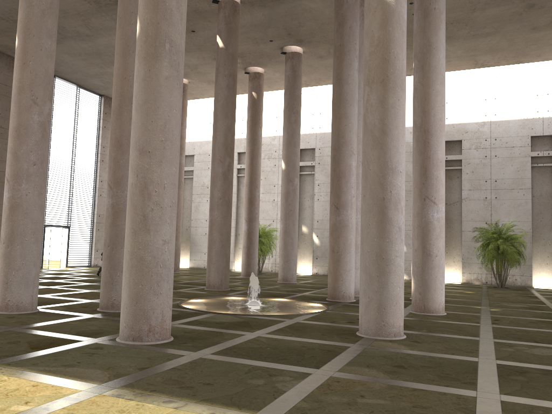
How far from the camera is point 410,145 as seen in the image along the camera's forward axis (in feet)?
84.6

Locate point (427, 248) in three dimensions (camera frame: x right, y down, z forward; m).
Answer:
(3.76, 1.04, 11.88)

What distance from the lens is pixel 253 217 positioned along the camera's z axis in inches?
926

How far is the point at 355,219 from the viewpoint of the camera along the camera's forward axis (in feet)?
47.6

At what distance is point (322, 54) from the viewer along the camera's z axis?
22.2 metres

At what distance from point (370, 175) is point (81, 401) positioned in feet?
19.6

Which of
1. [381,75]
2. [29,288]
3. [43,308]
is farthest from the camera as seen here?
[43,308]

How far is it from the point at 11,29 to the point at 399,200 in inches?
774

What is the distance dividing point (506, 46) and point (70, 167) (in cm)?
2321

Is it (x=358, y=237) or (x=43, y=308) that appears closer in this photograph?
(x=43, y=308)

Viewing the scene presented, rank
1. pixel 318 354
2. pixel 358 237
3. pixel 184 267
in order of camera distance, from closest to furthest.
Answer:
pixel 318 354 → pixel 358 237 → pixel 184 267

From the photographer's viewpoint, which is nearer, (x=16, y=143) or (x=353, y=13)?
(x=16, y=143)

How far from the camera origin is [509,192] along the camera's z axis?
23.7 meters

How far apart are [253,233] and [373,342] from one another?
15700 mm

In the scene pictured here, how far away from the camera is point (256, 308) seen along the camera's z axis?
39.0 ft

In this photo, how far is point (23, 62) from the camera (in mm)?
10250

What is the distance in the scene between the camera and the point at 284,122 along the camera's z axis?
21.4 meters

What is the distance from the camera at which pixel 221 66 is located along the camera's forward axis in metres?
16.9

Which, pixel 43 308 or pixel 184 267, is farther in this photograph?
pixel 184 267

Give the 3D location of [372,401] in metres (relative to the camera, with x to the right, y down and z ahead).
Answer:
(0.99, 1.99, 4.88)

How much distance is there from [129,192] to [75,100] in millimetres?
22858

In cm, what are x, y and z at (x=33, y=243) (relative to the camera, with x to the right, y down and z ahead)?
(-515, 77, 1014)

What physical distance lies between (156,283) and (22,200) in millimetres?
4538
